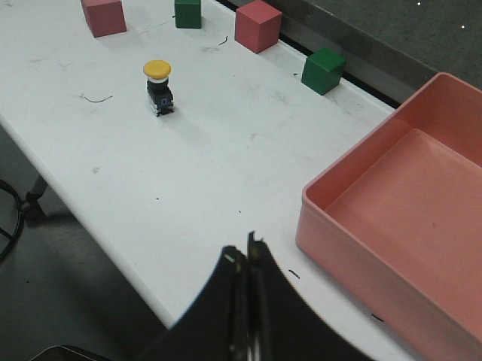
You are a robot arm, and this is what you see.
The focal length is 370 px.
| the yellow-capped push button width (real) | 0.037m |
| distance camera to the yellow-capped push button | 0.516m |
